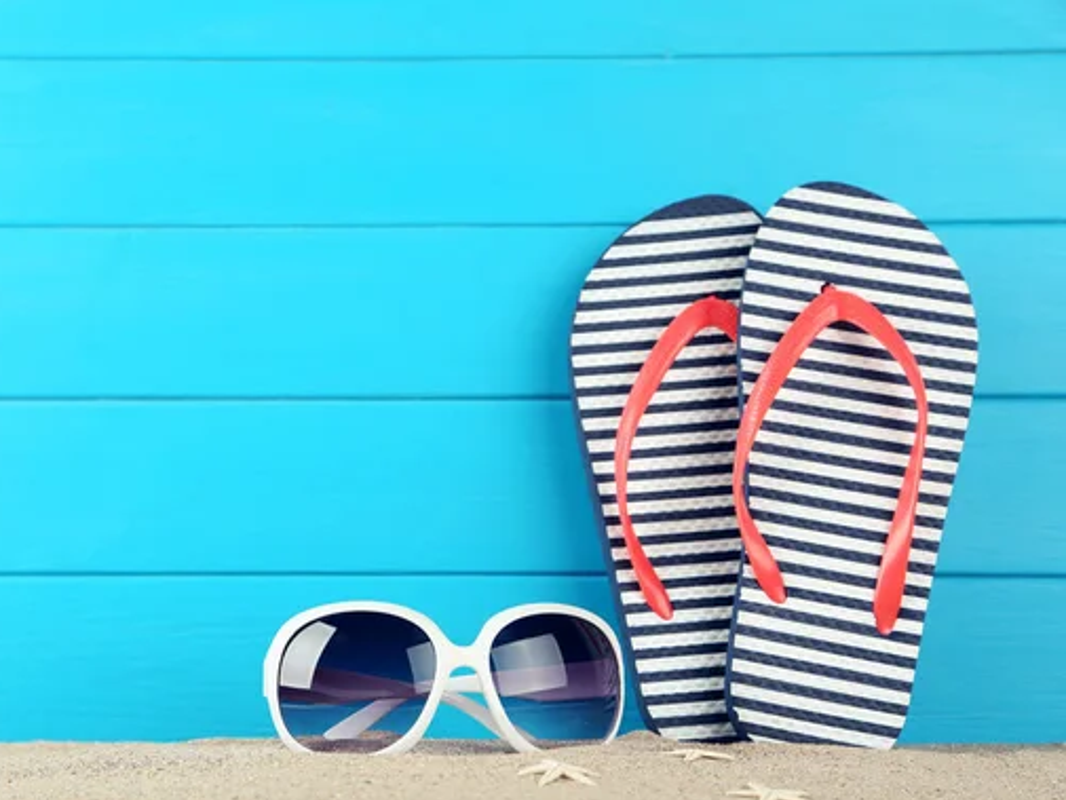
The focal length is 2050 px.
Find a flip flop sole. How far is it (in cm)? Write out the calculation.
Location: (843, 463)
Edge pixels: (817, 741), (868, 193)
Size in pixels = sqrt((868 - 817)^2 + (741 - 193)^2) = 550 px
Real size ≈ 24.3 cm
Distance = focal length * real size / size in pixels = 2050 * 24.3 / 550 = 90.6 cm
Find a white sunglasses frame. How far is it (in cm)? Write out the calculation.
Location: (444, 668)
Edge pixels: (267, 668), (625, 676)
Size in pixels = sqrt((625 - 267)^2 + (676 - 668)^2) = 358 px
Real size ≈ 14.9 cm
Distance = focal length * real size / size in pixels = 2050 * 14.9 / 358 = 85.3 cm
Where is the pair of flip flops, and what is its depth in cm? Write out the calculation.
Location: (773, 454)
Edge pixels: (769, 737), (777, 201)
Size in pixels = sqrt((777 - 769)^2 + (737 - 201)^2) = 536 px
Real size ≈ 23.8 cm
Distance = focal length * real size / size in pixels = 2050 * 23.8 / 536 = 91.0 cm
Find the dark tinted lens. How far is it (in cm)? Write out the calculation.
Location: (355, 680)
Edge pixels: (283, 714), (431, 646)
Size in pixels = sqrt((431 - 283)^2 + (714 - 646)^2) = 163 px
Real size ≈ 6.8 cm
Distance = focal length * real size / size in pixels = 2050 * 6.8 / 163 = 85.5 cm
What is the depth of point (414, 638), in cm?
85.7
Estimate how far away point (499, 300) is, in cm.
96.8
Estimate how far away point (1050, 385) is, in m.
0.96
